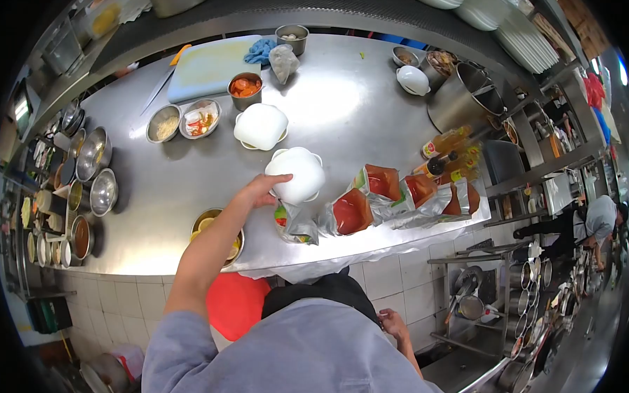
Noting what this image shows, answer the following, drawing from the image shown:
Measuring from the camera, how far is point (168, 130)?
0.624 metres

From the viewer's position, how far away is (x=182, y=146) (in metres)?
0.622

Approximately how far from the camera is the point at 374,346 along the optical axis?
0.277 m

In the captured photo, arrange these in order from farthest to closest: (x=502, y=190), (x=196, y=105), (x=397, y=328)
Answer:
(x=502, y=190), (x=196, y=105), (x=397, y=328)

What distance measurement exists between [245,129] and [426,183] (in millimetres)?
524

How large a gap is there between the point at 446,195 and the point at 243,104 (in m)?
0.680

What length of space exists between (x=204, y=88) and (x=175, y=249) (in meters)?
0.568

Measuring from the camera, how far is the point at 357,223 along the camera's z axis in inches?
18.77

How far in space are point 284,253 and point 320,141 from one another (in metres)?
0.371

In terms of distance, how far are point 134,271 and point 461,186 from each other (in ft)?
3.499

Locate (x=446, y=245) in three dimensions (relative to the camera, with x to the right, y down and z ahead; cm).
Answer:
(112.9, 41.4, 156.3)

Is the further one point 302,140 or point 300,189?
point 302,140

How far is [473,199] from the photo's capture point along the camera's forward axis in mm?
468

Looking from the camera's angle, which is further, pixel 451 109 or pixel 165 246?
pixel 451 109

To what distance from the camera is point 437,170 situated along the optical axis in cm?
59.3

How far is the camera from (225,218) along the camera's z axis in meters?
0.417

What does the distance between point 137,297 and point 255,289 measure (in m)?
1.167

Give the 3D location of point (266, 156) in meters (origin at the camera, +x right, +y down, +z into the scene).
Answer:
(-0.145, -0.121, 0.632)

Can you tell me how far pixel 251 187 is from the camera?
47.8cm

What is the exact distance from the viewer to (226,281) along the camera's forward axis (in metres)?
0.865

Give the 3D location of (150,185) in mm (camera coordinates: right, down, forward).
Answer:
(-555, -41, 569)

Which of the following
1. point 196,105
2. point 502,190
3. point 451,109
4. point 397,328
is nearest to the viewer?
point 397,328
